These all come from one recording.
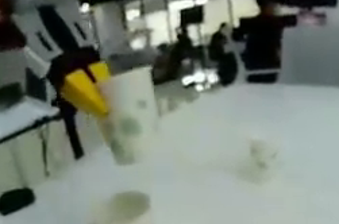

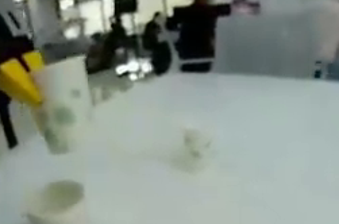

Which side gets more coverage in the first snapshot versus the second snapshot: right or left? left
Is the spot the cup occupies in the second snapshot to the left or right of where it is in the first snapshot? left
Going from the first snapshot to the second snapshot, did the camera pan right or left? right
